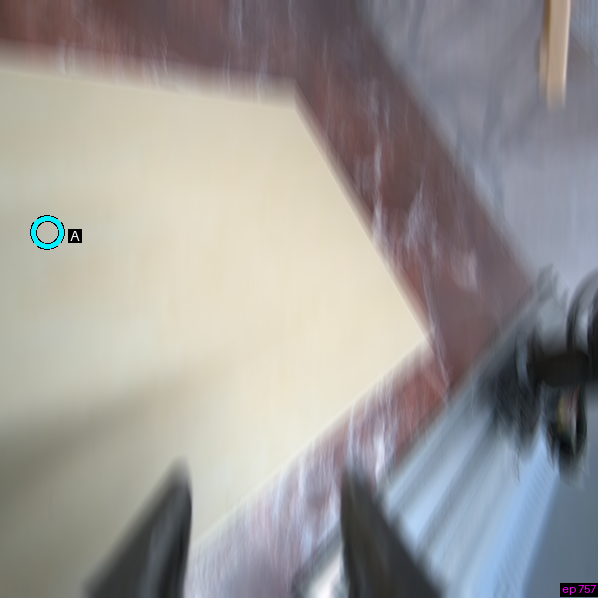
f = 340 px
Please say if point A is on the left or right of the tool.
Left
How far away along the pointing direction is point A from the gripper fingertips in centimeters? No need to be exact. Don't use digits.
Twelve centimetres
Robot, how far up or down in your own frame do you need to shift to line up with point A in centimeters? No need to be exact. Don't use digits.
Up: three centimetres
